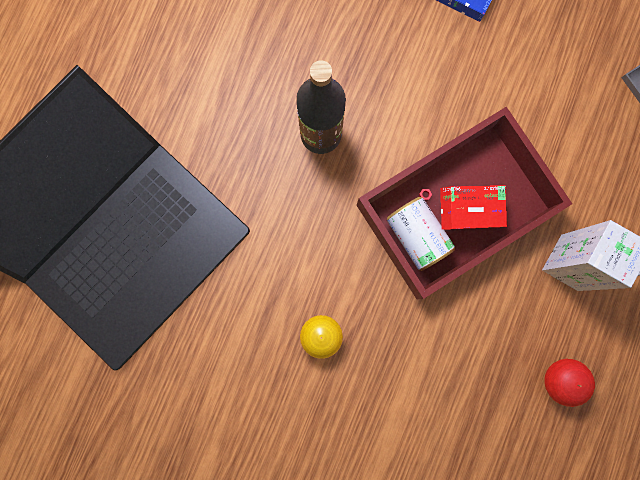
### is the camera less than 2000 mm away from the surface at [177, 186]
yes

### Tell me which of the surface at [254, 206] and the box @ [596, 258] is more distant from the lens.
The surface at [254, 206], I'd say.

### depth from camera for the can @ [420, 233]
It's about 1027 mm away.

### distance from camera to the surface at [313, 164]?
It's roughly 1117 mm from the lens.

### distance camera the bottle @ [321, 109]
I'd estimate 906 mm.

